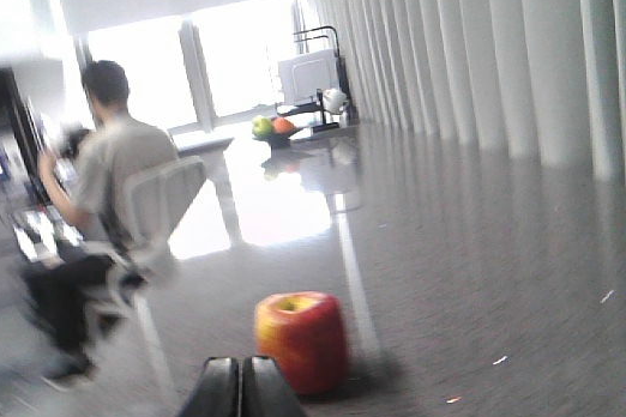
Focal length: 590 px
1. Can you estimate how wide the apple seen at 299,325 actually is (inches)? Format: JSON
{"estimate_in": 2.4}
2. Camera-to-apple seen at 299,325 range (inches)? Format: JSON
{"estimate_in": 15.5}
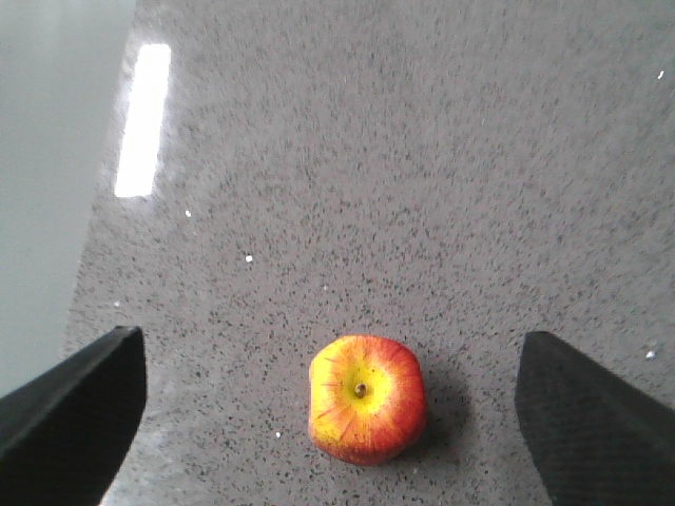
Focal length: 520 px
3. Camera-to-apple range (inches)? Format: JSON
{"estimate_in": 10.9}
